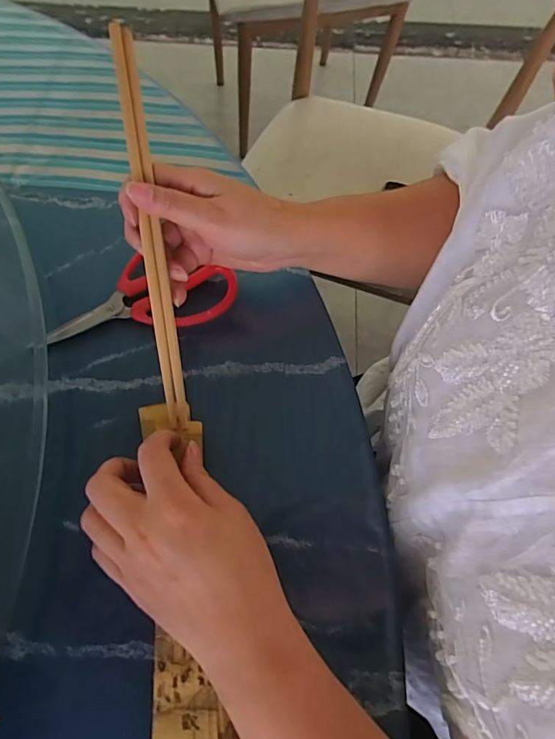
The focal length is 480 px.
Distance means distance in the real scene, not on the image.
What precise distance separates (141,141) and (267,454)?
452 millimetres

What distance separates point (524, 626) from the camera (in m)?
0.221

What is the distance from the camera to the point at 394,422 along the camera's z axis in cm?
33.7

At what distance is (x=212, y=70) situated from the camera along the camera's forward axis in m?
1.704

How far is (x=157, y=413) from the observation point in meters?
0.331

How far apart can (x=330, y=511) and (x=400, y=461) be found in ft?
1.189

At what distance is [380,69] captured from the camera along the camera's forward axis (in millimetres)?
1612

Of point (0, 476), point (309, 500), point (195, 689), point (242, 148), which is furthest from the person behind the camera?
point (242, 148)

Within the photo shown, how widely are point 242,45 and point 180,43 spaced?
65.8cm

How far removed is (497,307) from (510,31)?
2.183 metres

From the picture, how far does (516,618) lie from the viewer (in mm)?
224

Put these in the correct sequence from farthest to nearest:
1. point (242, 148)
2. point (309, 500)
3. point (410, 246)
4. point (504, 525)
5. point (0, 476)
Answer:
point (242, 148) > point (309, 500) > point (410, 246) > point (0, 476) > point (504, 525)

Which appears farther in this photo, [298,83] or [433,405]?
[298,83]

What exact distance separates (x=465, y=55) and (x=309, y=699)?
2.229 m

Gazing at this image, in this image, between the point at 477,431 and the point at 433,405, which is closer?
the point at 477,431

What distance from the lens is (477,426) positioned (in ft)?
0.832

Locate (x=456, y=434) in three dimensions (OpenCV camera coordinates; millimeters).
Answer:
(94, 34, 264)

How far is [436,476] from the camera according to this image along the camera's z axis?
26.8 cm

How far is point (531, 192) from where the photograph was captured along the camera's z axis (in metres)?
0.247

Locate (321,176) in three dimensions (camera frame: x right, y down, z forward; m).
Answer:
(0.080, -0.360, 0.884)

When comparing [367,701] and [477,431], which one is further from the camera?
[367,701]

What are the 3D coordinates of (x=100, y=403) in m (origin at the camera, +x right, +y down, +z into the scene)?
(-0.134, 0.025, 0.350)

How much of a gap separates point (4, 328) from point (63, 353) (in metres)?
0.204
